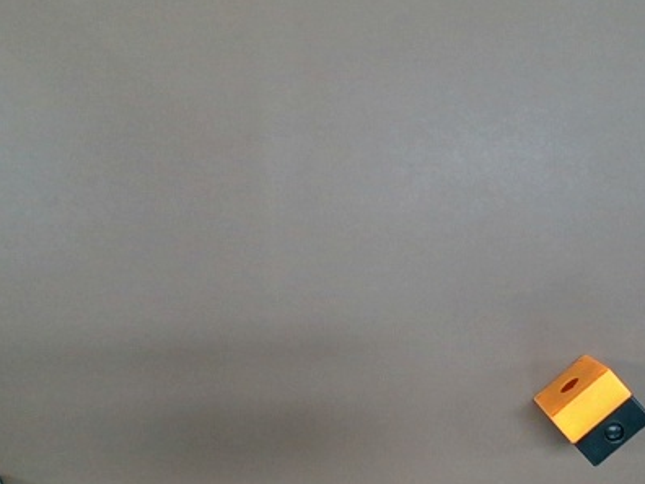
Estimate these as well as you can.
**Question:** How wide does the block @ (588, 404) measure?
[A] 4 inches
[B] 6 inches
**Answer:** A

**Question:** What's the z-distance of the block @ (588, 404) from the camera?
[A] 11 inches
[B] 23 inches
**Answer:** B

